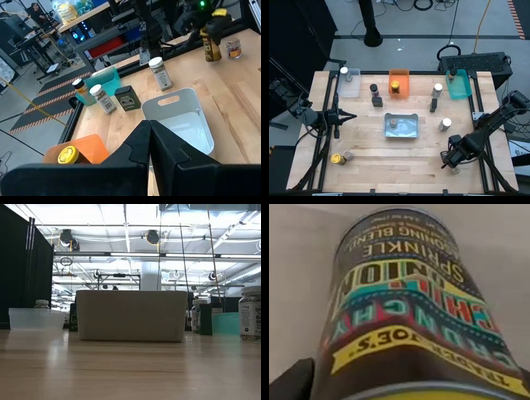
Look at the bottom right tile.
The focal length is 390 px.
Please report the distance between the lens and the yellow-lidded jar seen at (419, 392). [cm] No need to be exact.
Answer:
6cm
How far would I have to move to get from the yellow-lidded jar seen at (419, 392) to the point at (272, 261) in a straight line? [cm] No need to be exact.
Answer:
13cm
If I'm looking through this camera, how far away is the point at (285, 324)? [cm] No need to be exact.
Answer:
18cm
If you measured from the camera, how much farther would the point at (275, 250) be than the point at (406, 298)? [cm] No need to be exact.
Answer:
8cm
